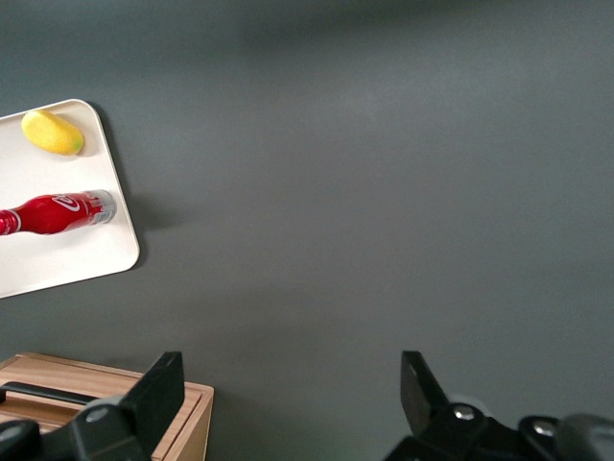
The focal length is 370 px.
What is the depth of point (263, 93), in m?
0.54
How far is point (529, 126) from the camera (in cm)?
53.2
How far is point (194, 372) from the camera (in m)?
0.61
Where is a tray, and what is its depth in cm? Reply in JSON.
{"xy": [36, 261], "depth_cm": 59.1}
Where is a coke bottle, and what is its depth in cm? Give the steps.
Pixel: (56, 213)
Edges: (55, 194), (59, 231)
Size in the image = sqrt((59 - 55)^2 + (231 - 194)^2) = 37 px
Physical size: about 4.8 cm
Depth = focal length * physical size / size in the image = 370 * 4.8 / 37 = 48.0 cm
